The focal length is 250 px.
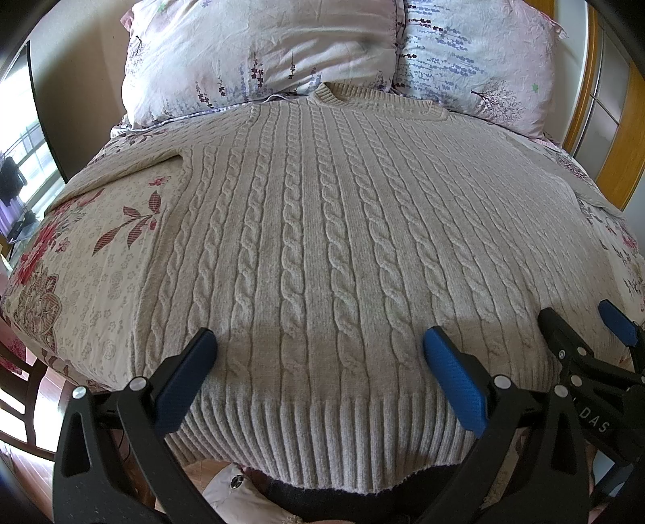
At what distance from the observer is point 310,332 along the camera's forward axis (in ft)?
0.353

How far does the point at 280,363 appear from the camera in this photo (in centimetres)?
9.9

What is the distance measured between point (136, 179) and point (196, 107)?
210 mm

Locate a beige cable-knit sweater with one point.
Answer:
[323, 226]

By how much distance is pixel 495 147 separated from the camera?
266 millimetres

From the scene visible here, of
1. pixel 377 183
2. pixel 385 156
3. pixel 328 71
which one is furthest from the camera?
pixel 328 71

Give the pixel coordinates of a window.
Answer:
(24, 161)

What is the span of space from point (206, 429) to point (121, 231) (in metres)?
0.183

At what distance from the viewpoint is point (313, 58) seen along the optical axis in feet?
0.963

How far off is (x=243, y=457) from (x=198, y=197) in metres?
0.179

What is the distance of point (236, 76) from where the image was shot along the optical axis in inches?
11.67

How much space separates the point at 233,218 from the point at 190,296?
0.205 feet

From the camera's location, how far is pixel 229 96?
0.329m

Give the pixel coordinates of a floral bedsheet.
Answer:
(93, 258)

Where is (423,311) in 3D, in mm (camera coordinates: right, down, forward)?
(50, 23, 112)

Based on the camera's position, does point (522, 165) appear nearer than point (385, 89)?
Yes

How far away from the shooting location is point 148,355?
0.311ft

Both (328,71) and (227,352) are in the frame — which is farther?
(328,71)

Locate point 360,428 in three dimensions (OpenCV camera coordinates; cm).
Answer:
(1.6, 6.6, 8.3)

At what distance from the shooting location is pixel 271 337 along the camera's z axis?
0.348ft
